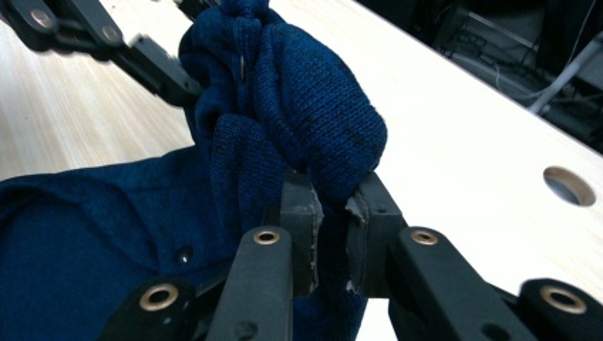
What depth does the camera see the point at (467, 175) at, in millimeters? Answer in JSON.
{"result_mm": 306}
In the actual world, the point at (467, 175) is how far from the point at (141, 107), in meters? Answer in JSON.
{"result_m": 0.330}
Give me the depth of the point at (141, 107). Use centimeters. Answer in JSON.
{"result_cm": 30.5}
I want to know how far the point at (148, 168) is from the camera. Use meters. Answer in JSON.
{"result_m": 0.247}
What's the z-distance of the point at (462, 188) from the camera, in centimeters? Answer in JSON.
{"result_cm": 29.4}
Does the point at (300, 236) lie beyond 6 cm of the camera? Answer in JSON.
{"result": true}
